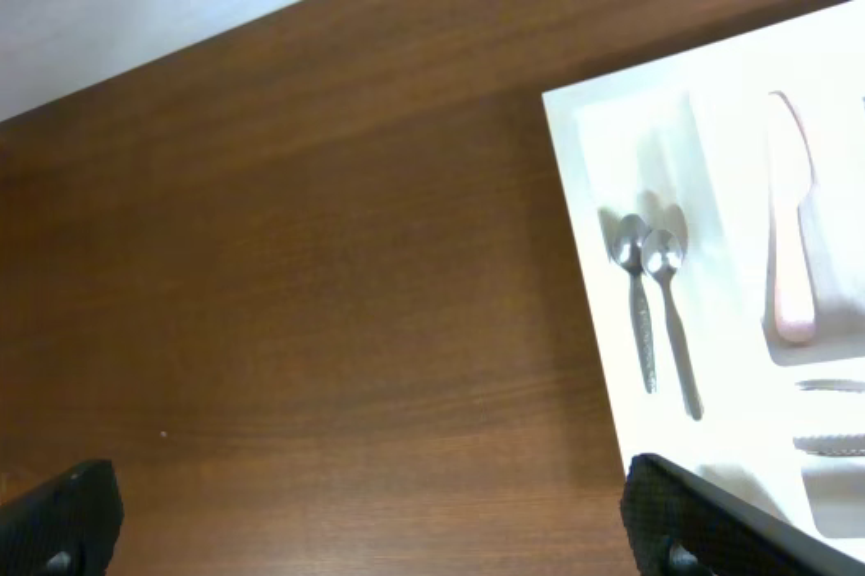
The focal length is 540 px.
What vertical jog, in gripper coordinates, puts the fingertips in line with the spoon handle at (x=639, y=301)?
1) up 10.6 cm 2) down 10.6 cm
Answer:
2) down 10.6 cm
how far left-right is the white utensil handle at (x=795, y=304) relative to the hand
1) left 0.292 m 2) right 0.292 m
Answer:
2) right 0.292 m
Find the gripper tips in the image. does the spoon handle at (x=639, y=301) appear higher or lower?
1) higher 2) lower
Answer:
1) higher
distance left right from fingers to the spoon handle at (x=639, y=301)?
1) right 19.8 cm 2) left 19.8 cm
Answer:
1) right 19.8 cm
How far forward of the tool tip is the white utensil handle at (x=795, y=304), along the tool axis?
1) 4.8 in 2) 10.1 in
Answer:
2) 10.1 in
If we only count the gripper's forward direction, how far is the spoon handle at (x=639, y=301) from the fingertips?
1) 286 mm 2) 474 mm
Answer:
1) 286 mm
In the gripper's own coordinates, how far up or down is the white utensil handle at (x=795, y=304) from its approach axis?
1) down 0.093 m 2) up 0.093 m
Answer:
1) down 0.093 m
